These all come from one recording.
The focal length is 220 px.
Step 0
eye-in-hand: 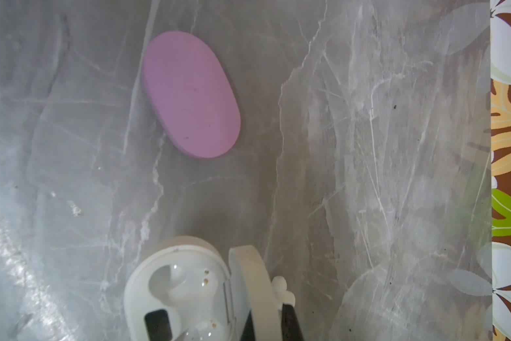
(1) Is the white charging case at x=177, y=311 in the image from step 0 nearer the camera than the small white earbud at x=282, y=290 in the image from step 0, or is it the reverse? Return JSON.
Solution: {"value": "white charging case"}
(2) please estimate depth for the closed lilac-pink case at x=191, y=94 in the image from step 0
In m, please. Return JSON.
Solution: {"value_m": 0.111}
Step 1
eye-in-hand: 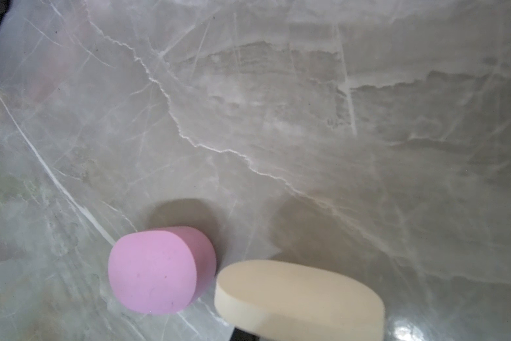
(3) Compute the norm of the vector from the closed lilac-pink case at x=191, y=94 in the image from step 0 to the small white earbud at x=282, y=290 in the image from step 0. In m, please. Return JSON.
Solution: {"value_m": 0.140}
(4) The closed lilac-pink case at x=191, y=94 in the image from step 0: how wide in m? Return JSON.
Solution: {"value_m": 0.041}
